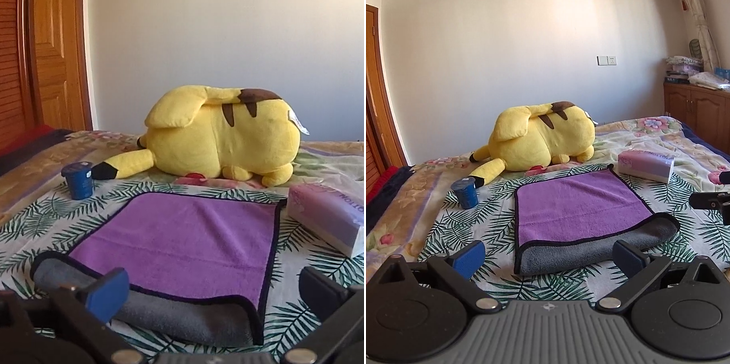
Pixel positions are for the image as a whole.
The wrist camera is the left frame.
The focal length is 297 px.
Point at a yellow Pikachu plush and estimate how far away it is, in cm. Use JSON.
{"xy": [222, 135], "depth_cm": 68.2}
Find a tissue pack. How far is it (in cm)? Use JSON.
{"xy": [338, 219], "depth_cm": 39.7}
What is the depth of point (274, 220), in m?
0.485
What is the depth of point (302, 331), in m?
0.282
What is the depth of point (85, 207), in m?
0.547
